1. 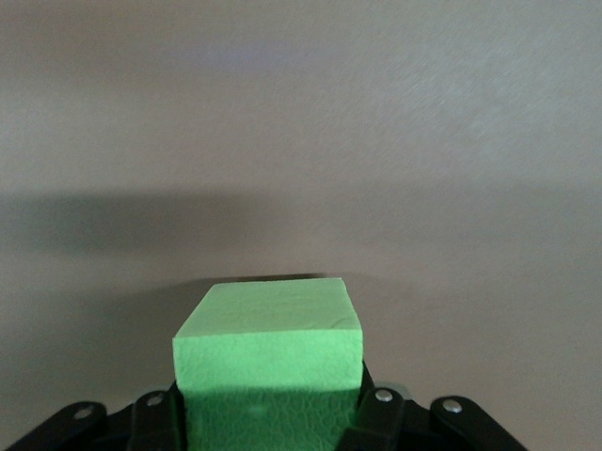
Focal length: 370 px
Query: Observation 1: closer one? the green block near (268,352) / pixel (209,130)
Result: the green block near (268,352)
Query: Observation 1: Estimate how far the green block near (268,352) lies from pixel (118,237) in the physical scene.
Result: roughly 12.0 cm
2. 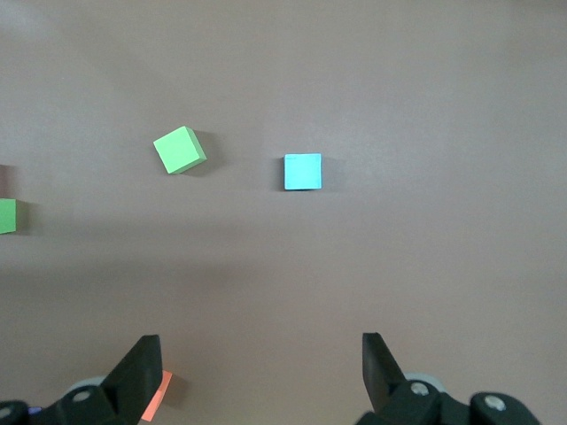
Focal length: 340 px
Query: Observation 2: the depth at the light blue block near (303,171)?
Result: roughly 57.9 cm
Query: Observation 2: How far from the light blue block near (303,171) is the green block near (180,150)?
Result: roughly 21.0 cm
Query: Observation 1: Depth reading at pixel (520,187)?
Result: roughly 18.5 cm
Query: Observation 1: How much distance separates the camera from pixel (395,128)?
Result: roughly 17.9 cm
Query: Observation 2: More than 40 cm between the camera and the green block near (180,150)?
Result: yes
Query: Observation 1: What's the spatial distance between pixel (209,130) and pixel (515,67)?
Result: roughly 15.1 cm
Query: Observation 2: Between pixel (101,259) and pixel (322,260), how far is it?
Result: roughly 42.4 cm
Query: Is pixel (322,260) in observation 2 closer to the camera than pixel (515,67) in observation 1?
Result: no
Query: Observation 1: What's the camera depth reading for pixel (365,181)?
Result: roughly 18.4 cm
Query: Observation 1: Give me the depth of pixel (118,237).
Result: roughly 18.9 cm
